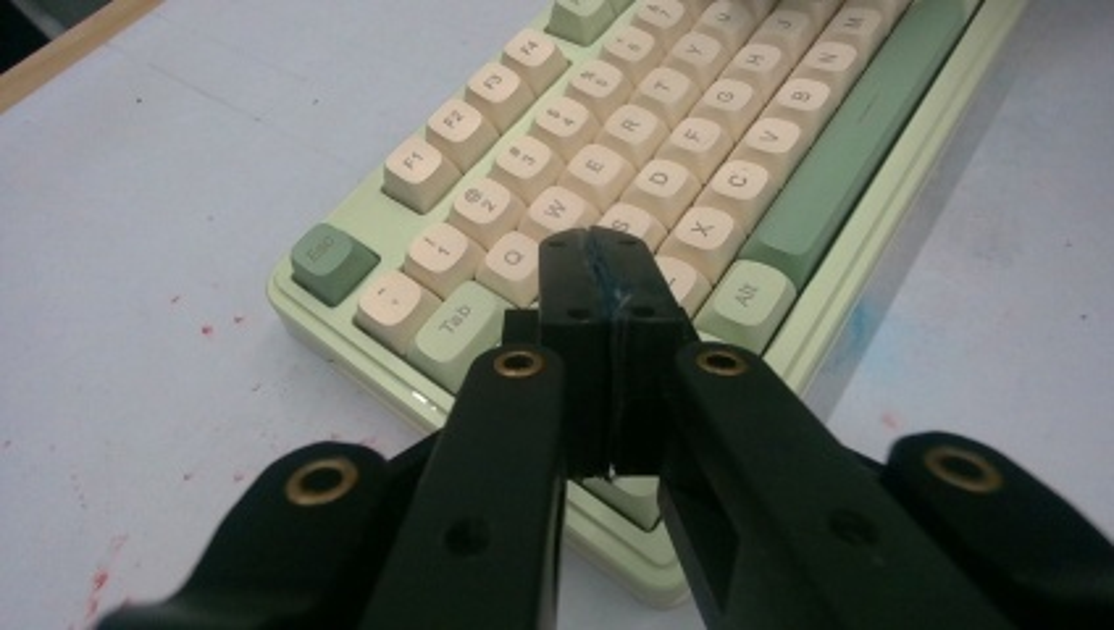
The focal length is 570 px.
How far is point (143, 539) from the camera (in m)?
0.163
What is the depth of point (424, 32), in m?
0.273
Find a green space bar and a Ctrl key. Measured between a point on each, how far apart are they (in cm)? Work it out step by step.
Green space bar: at (794, 232), depth ≈ 14.5 cm
Ctrl key: at (334, 261), depth ≈ 15.5 cm
Difference across the image ≈ 12.1 cm
Depth difference = 15.5 − 14.5 = 1.0 cm
Distance = √(difference across the image² + depth difference²) = √(12.1² + 1.0²) = 12.1 cm
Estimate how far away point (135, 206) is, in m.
0.244
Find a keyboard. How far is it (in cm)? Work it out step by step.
Pixel: (726, 127)
Edges: (305, 235), (929, 168)
Apparent size = √((929 − 305)² + (235 − 168)²) = 628 px
Physical size ≈ 17.5 cm
Depth = focal length × physical size / apparent size = 570 × 17.5 / 628 = 15.9 cm
